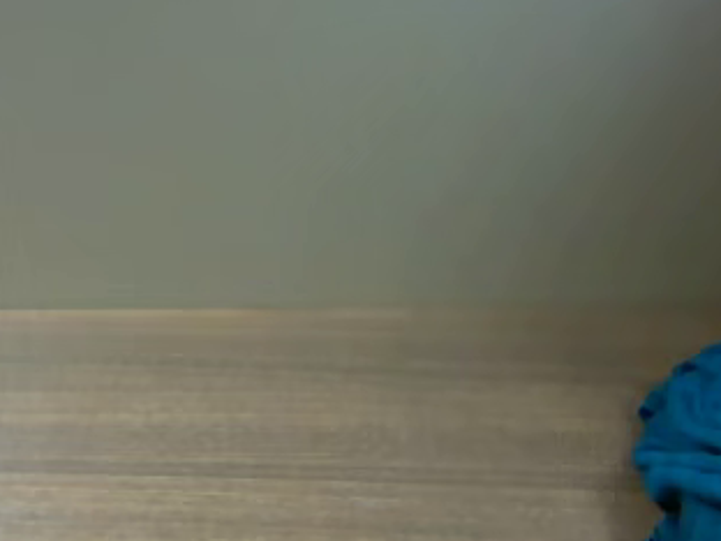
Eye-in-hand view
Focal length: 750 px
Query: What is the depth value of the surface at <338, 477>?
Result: 41.7 cm.
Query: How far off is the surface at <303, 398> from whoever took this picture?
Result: 49.5 cm.
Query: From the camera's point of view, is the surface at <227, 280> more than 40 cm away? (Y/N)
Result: Y.
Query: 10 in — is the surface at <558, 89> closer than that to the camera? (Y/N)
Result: N.
